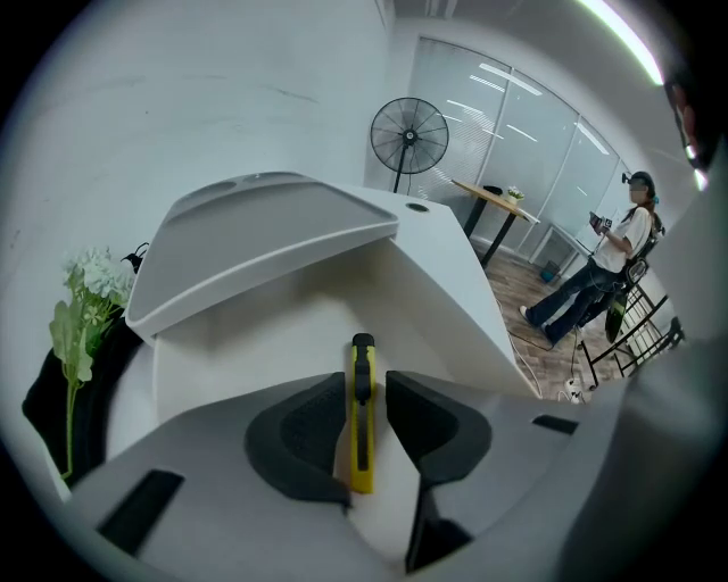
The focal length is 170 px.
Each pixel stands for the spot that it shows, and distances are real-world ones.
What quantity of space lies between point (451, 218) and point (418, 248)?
0.771 feet

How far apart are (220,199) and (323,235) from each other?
0.142 metres

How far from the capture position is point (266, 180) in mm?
192

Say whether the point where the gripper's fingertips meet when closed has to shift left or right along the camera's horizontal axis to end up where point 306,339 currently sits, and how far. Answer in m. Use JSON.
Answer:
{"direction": "left", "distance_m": 0.054}

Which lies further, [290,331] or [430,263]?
[430,263]

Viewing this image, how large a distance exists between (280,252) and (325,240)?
0.027 metres

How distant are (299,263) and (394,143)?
1.974 meters

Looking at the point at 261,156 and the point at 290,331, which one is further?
the point at 261,156

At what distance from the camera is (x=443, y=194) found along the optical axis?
75.92 inches

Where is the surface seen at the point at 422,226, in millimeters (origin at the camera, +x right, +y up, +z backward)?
(121, 135, -341)

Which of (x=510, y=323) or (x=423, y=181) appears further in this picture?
(x=423, y=181)

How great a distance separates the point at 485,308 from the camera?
19.7 centimetres

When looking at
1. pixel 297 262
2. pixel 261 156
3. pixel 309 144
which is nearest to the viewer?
pixel 297 262

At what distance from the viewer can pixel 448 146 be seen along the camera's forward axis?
4.969 ft

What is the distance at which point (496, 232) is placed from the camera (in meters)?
2.004

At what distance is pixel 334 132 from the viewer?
75.9 cm

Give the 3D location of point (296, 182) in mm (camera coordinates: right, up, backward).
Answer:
(-89, 139, -191)

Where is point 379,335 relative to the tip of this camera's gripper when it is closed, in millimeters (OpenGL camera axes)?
(3, 16, -27)

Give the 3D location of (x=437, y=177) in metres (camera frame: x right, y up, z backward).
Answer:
(0.888, 1.395, -1.805)

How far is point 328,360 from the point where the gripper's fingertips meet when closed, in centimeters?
3.6

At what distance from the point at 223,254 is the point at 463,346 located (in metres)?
0.159

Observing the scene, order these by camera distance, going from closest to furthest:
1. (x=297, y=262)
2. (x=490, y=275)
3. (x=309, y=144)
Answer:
(x=297, y=262) → (x=309, y=144) → (x=490, y=275)

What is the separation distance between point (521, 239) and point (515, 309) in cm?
134.9

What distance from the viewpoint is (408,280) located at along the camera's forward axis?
13.3 cm

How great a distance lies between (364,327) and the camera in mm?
141

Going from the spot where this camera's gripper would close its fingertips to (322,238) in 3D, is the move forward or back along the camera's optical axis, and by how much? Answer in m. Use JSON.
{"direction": "back", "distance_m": 0.018}

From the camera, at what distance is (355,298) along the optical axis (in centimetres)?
16.1
